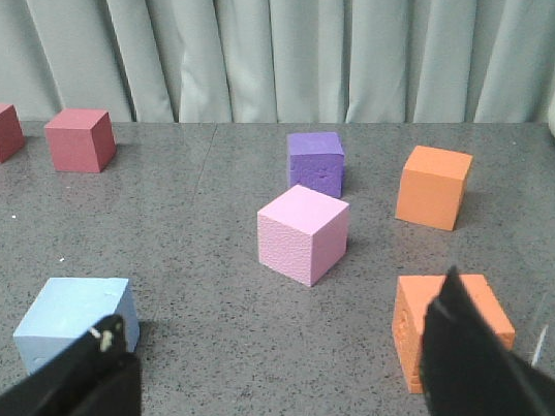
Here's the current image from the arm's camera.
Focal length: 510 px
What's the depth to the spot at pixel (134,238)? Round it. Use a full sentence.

The camera sees the spot at pixel (134,238) at a depth of 52cm.

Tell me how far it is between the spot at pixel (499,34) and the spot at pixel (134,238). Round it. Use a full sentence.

In the real scene, the spot at pixel (499,34) and the spot at pixel (134,238) are separated by 54cm, point to point.

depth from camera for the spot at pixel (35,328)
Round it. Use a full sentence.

In this image, the depth of the spot at pixel (35,328) is roughly 34cm.

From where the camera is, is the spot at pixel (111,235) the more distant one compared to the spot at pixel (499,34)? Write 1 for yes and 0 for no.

0

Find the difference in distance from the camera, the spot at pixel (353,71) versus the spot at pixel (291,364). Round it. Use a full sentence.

Compared with the spot at pixel (291,364), the spot at pixel (353,71) is farther from the lens by 33cm.

